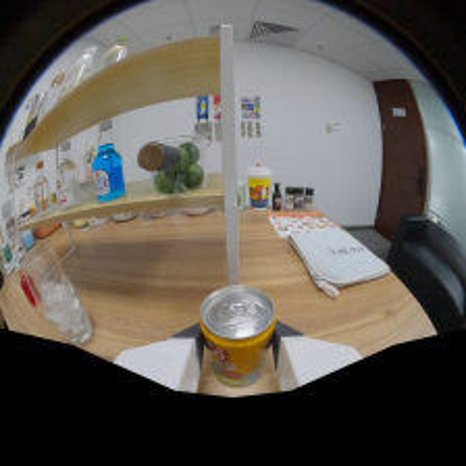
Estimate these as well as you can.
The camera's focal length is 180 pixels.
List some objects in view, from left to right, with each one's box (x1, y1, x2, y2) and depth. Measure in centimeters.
1. wooden shelf: [21, 177, 225, 231], 18.4 cm
2. blue liquid bottle: [92, 121, 125, 202], 15.1 cm
3. glass jar: [139, 135, 206, 196], 14.7 cm
4. green lime: [154, 171, 175, 193], 15.5 cm
5. green lime: [173, 148, 189, 175], 15.1 cm
6. green lime: [179, 141, 200, 164], 14.9 cm
7. green lime: [185, 164, 204, 189], 16.1 cm
8. small dark bottle: [273, 183, 283, 210], 61.3 cm
9. clear glass bottle: [283, 187, 293, 212], 61.5 cm
10. white cloth bag: [289, 229, 389, 297], 30.1 cm
11. clear glass bottle: [293, 187, 304, 210], 61.4 cm
12. clear glass bottle: [304, 187, 314, 210], 61.5 cm

